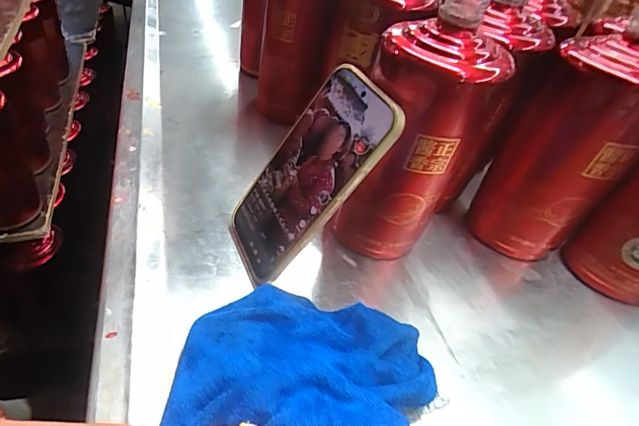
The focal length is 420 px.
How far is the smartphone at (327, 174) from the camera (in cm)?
30.5
